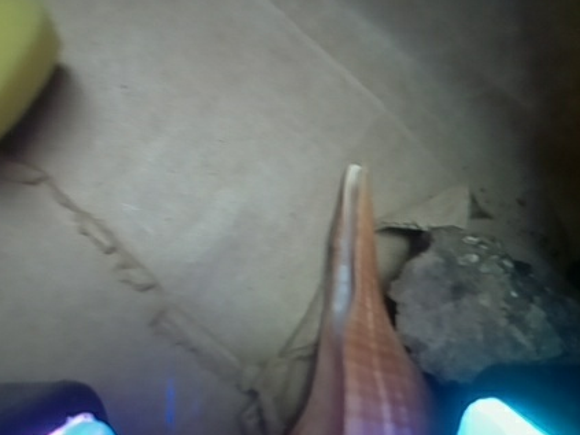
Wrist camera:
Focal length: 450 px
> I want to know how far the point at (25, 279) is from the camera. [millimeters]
83 millimeters.
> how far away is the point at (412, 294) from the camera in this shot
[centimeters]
8.6 centimeters.
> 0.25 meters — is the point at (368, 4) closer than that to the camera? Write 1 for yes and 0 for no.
1
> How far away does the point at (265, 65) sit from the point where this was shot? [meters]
0.098 meters.
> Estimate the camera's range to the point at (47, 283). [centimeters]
8.4 centimeters.
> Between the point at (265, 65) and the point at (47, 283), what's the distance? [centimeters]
6.3 centimeters.
